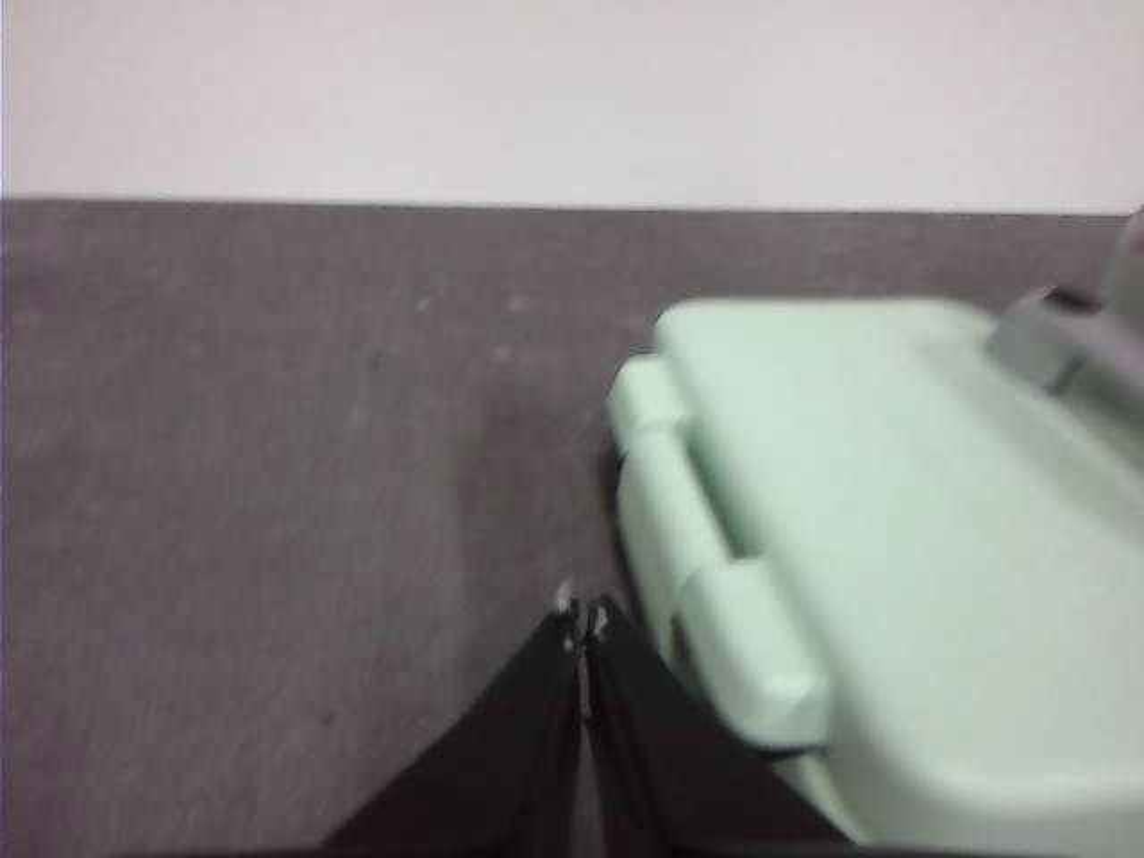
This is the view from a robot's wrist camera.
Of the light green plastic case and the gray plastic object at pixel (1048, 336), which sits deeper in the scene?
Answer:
The gray plastic object
